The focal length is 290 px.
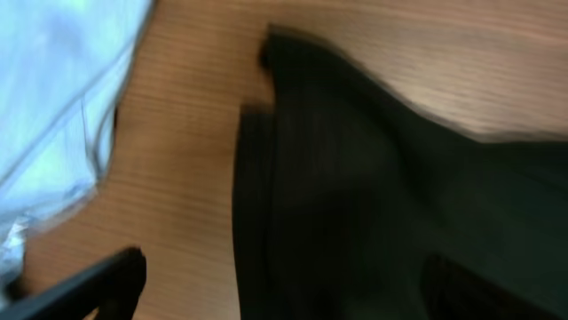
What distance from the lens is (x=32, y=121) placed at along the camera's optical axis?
154 mm

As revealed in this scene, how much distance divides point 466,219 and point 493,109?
0.060m

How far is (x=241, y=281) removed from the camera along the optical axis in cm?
17.9

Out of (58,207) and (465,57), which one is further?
(58,207)

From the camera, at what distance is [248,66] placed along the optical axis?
0.161m

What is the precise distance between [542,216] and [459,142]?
0.060 metres

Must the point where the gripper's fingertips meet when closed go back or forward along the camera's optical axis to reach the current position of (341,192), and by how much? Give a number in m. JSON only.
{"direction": "forward", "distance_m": 0.069}

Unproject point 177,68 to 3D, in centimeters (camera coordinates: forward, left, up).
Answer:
(16.6, 6.2, 5.4)

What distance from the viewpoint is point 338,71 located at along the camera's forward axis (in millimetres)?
155

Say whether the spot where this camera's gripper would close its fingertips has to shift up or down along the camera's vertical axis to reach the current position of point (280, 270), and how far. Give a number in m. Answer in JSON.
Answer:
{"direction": "down", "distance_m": 0.033}

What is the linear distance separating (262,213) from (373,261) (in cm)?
7.0

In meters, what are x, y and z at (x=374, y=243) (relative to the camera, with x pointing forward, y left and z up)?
(0.165, -0.052, -0.047)

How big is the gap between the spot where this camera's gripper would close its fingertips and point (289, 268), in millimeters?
84

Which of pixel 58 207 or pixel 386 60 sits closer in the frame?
pixel 386 60

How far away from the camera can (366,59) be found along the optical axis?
0.153m

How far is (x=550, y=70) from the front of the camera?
0.469ft

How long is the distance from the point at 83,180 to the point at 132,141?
0.036m

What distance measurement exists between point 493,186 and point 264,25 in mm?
151

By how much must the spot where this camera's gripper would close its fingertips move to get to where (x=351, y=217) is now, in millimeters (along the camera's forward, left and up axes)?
(70, -39, 1)

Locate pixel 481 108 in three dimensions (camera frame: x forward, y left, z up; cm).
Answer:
(14.9, -10.3, 2.7)

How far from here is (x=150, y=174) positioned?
6.96 inches

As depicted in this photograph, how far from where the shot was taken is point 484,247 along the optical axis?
0.519ft

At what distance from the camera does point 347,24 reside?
0.152 meters

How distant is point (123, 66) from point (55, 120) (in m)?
0.047
